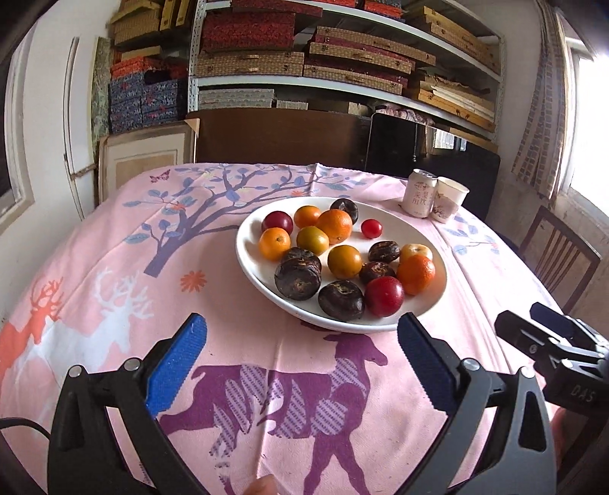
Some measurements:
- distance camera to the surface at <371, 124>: 981 mm.
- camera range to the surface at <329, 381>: 167 mm.
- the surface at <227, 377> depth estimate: 159 mm.
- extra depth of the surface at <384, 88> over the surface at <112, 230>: 664 mm.
